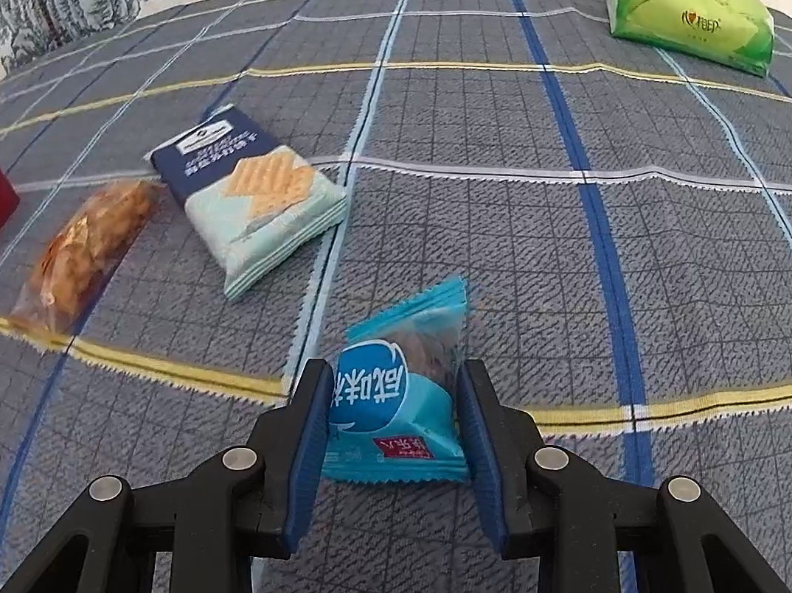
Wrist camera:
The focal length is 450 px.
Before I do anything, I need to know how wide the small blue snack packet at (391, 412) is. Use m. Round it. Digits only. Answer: 0.03
